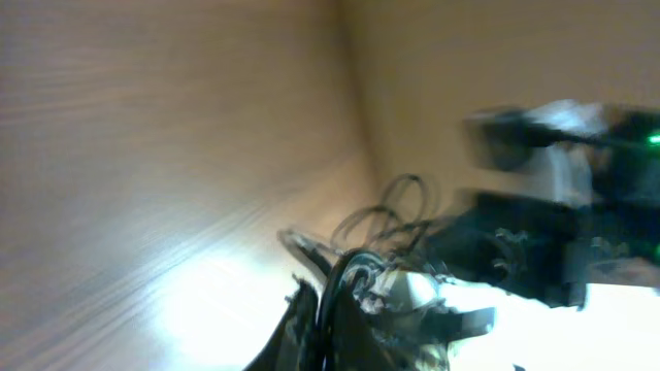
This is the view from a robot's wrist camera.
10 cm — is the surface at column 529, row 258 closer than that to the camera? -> No.
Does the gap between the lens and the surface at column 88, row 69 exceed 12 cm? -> Yes.
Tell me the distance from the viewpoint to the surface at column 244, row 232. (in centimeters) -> Around 40.1 cm.
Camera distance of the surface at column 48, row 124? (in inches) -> Around 9.3 in.
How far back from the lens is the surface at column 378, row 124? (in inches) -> Around 33.3 in.
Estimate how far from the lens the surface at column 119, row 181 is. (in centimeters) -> Around 27.5 cm.
